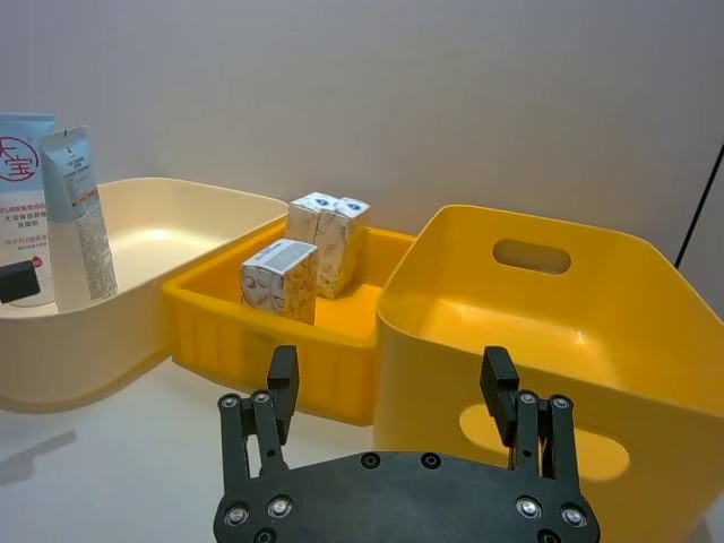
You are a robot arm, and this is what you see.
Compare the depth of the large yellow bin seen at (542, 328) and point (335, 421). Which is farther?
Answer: The large yellow bin seen at (542, 328).
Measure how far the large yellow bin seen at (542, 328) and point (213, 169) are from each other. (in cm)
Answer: 45 cm.
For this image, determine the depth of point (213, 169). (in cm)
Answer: 59 cm.
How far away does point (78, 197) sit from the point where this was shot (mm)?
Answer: 344 mm.
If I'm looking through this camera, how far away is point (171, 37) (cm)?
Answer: 54 cm.
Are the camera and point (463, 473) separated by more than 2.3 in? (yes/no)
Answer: Yes.
